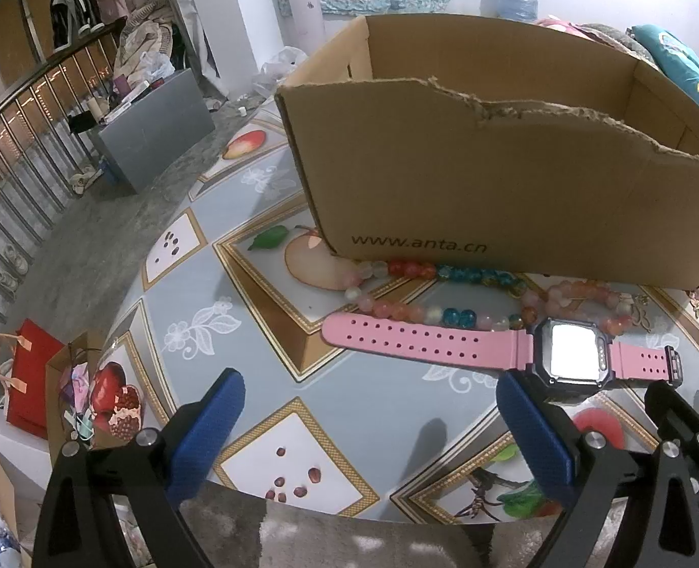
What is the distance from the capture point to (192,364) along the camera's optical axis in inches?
6.88

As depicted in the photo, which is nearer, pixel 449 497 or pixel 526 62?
pixel 449 497

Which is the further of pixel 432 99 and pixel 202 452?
pixel 432 99

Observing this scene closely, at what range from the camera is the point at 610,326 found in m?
0.136

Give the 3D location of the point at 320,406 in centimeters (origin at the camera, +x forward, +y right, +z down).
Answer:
(15.2, -1.5, 6.3)

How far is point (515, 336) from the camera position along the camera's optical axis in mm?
146

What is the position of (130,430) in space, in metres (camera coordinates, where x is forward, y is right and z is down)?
(0.155, -0.148, 0.097)

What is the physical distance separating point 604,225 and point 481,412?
116 mm

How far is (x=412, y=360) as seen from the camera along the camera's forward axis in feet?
0.515

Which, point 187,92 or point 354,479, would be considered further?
point 187,92

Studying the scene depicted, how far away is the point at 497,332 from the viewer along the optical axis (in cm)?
15.5

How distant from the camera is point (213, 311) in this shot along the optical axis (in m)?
0.195

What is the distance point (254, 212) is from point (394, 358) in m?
0.163

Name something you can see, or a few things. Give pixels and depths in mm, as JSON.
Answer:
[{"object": "pink watch", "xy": [565, 352], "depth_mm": 113}, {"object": "patterned bench", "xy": [275, 367], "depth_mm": 167}]

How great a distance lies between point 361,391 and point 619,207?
0.162m

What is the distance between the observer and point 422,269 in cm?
18.1

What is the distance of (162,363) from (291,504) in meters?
0.122

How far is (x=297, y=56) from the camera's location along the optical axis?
1.544m
